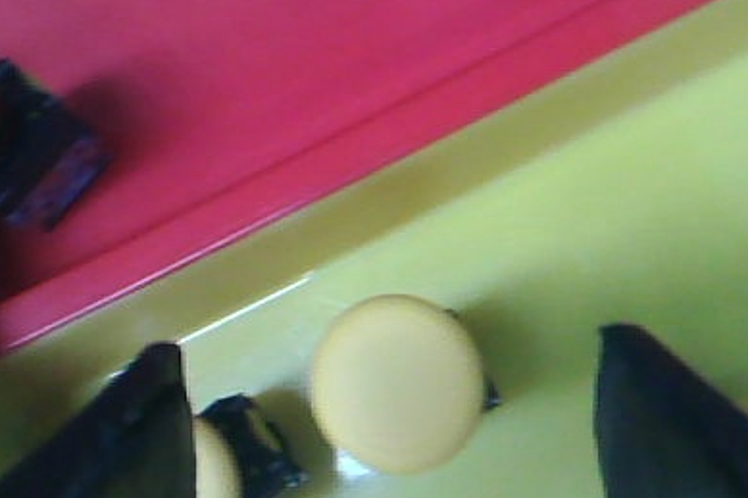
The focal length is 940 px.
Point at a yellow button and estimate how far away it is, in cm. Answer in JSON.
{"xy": [397, 381], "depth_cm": 20.5}
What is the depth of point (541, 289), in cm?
28.1
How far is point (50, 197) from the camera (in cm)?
28.5
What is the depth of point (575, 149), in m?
0.291
